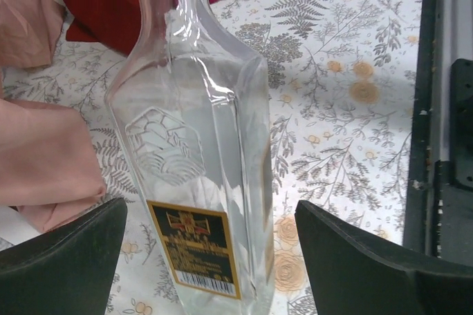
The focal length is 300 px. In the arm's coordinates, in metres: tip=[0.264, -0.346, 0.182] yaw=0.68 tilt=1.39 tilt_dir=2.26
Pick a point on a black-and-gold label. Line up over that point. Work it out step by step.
Black-and-gold label: at (193, 228)
Spot straight below the gripper: (212, 206)
Offset right in the picture ~ -0.009 m
Offset up in the picture ~ -0.009 m
Picture right, in the arm's axes = (cos(yaw), sin(yaw)) = (cos(0.68), sin(0.68)) = (0.778, 0.629)
Picture up, in the arm's axes = (-sin(yaw), cos(yaw)) = (-0.629, 0.778)
Move = offset right * picture right + offset up * picture up = -0.009 * (0.778, 0.629) + (-0.009) * (-0.629, 0.778) = (-0.001, -0.013) m
New position = tip + move = (0.264, -0.346) + (-0.001, -0.013) = (0.263, -0.359) m
Length of the move = sqrt((-0.001)**2 + (-0.013)**2) = 0.013 m
Already lined up (within 0.02 m)? 0.013 < 0.02, so yes
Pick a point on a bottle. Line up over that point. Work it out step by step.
Bottle: at (187, 96)
Spot straight below the gripper: (212, 206)
Offset right in the picture ~ -0.008 m
Offset up in the picture ~ 0.025 m
Picture right, in the arm's axes = (cos(yaw), sin(yaw)) = (cos(0.68), sin(0.68)) = (0.778, 0.629)
Picture up, in the arm's axes = (-sin(yaw), cos(yaw)) = (-0.629, 0.778)
Move = offset right * picture right + offset up * picture up = -0.008 * (0.778, 0.629) + 0.025 * (-0.629, 0.778) = (-0.022, 0.014) m
New position = tip + move = (0.264, -0.346) + (-0.022, 0.014) = (0.242, -0.332) m
Length of the move = sqrt((-0.022)**2 + 0.014**2) = 0.026 m
Already lined up (within 0.02 m)? 0.026 >= 0.02, so no
